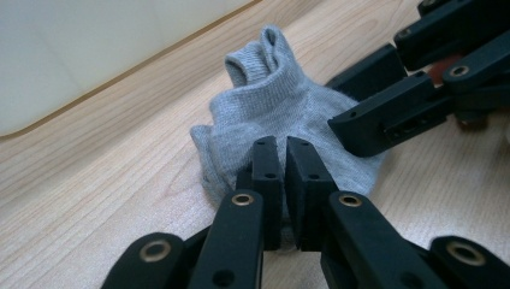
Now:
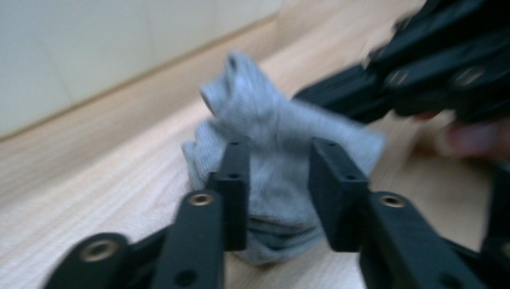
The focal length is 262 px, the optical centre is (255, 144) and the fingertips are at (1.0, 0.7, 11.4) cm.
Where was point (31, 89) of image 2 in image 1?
[36, 81]
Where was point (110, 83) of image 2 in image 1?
[117, 69]
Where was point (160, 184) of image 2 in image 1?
[170, 172]
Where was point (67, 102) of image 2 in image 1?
[76, 92]
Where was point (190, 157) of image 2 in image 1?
[202, 144]
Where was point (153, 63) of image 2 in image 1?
[160, 43]
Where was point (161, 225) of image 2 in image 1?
[172, 217]
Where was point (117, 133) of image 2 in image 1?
[126, 120]
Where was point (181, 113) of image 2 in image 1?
[192, 95]
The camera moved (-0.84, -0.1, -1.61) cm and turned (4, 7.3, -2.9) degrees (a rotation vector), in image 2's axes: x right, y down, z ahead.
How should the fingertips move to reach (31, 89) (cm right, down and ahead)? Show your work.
Same point in image 1: (36, 81)
Lens distortion: small
With the camera's turn undone = (36, 81) rotated by (-4, -7.3, 2.9) degrees = (-20, 80)
Disparity in x = -20 - 31 = -51 px
Pixels from centre = -20 - 255 = -275 px
Depth = (focal length · move right - pixels from centre · move ahead) / disparity = (262 · (-0.84) - (-275) · (-1.61)) / (-51) = (-220.08 - 442.75) / (-51) = -662.83 / (-51) = 13.0 cm
Right of the camera = (x - centre x) · depth / focal length = (31 - 255) · 13.0 / 262 = -11.1 cm
Down from the camera = (y - centre y) · depth / focal length = (89 - 144) · 13.0 / 262 = -2.7 cm
From the fingertips = (right, down, depth) - fingertips = (-11.1, -2.7, 13.0) - (1.0, 0.7, 11.4) = (-12.1, -3.4, 1.6) cm
Between the fingers? no
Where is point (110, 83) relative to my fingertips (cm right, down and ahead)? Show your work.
Same point in image 1: (117, 69)
Lens distortion: small
With the camera's turn undone = (117, 69) rotated by (-4, -7.3, 2.9) degrees = (78, 75)
Disparity in x = 78 - 110 = -32 px
Pixels from centre = 78 - 255 = -177 px
Depth = (focal length · move right - pixels from centre · move ahead) / disparity = (262 · (-0.84) - (-177) · (-1.61)) / (-32) = (-220.08 - 284.97) / (-32) = -505.05 / (-32) = 15.8 cm
Right of the camera = (x - centre x) · depth / focal length = (110 - 255) · 15.8 / 262 = -8.7 cm
Down from the camera = (y - centre y) · depth / focal length = (83 - 144) · 15.8 / 262 = -3.7 cm
From the fingertips = (right, down, depth) - fingertips = (-8.7, -3.7, 15.8) - (1.0, 0.7, 11.4) = (-9.7, -4.4, 4.4) cm
Between the fingers? no
